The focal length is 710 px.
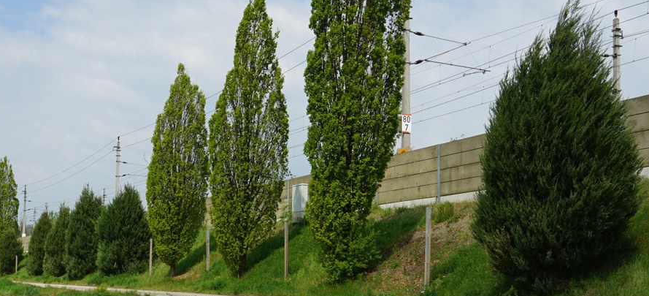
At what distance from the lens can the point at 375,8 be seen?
2250 centimetres

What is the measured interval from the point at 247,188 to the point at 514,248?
16037mm

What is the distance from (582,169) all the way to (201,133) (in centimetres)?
2659

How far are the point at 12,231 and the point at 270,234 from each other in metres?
47.1

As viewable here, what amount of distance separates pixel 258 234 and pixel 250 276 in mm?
1799

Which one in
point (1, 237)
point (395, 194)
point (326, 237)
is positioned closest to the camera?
point (326, 237)

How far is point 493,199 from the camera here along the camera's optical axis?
48.7 ft

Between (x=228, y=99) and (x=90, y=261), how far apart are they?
71.3ft

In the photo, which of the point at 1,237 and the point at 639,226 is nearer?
the point at 639,226

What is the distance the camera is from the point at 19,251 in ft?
220

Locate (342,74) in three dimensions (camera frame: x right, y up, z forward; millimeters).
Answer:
(557, 2336, 22273)

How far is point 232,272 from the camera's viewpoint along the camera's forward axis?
95.2 ft

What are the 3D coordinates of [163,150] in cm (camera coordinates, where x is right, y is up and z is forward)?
(-837, -14, 3715)

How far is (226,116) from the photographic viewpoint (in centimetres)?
2944

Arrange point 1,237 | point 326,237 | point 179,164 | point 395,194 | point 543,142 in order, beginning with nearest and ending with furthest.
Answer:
point 543,142, point 326,237, point 395,194, point 179,164, point 1,237

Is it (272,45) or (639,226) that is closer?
(639,226)

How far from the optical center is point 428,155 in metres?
24.4

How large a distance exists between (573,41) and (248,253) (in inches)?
743

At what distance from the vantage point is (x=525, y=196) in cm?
1423

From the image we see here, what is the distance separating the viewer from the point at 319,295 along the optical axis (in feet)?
70.9

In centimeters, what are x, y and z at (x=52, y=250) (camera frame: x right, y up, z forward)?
(-1933, -727, 5120)

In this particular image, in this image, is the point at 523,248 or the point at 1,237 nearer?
the point at 523,248

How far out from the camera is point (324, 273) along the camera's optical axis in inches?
885
